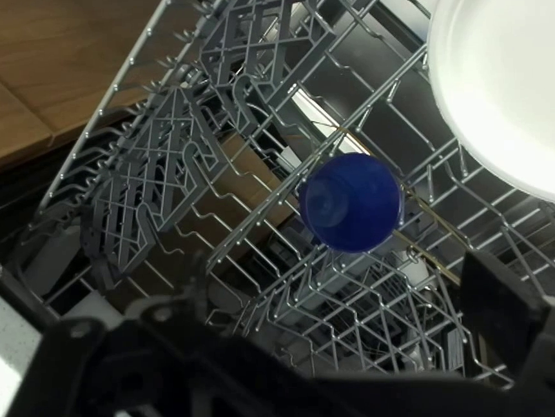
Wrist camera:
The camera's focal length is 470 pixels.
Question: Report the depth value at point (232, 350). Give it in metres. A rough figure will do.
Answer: about 0.09 metres

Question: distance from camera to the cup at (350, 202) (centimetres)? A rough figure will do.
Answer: about 38 centimetres

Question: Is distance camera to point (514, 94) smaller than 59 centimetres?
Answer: yes

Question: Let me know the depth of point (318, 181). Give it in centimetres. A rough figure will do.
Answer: about 38 centimetres

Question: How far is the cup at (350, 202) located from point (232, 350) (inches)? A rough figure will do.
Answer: about 12 inches

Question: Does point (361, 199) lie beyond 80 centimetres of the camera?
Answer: no

